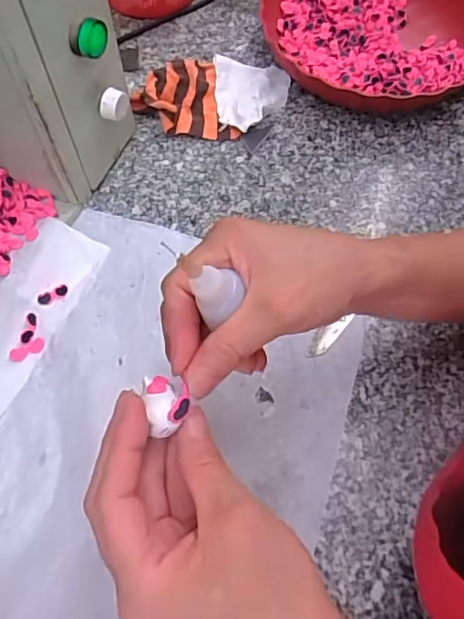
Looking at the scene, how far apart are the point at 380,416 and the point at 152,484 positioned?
0.196 m

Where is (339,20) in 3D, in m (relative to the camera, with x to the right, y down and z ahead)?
(0.122, -0.328, 0.577)

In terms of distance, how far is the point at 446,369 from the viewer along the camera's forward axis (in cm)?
42.0

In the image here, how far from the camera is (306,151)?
0.517 metres

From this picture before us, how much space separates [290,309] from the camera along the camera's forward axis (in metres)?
0.257

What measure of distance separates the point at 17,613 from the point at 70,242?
0.252 metres

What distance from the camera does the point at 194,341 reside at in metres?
0.269

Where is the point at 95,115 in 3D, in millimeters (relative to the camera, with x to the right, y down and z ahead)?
(-115, -162, 446)

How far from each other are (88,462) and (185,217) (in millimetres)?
212

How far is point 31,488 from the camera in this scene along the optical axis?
0.384 m

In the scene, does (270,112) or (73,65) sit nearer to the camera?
(73,65)

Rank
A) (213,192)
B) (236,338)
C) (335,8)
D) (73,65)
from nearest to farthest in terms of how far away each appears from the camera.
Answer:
(236,338)
(73,65)
(213,192)
(335,8)

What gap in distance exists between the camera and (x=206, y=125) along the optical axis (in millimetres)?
526

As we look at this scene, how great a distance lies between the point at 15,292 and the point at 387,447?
30.0cm

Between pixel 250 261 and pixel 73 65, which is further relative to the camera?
pixel 73 65

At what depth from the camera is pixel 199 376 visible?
0.266 m

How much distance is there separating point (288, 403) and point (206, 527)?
183 mm

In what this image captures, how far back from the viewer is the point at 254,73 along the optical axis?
558mm

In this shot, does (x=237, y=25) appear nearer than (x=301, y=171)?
No

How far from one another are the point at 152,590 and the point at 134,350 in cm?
21.8

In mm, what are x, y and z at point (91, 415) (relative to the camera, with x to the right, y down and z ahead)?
(-95, 70, 395)

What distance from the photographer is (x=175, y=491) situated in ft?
0.902

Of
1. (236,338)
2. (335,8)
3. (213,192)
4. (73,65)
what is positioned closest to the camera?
(236,338)
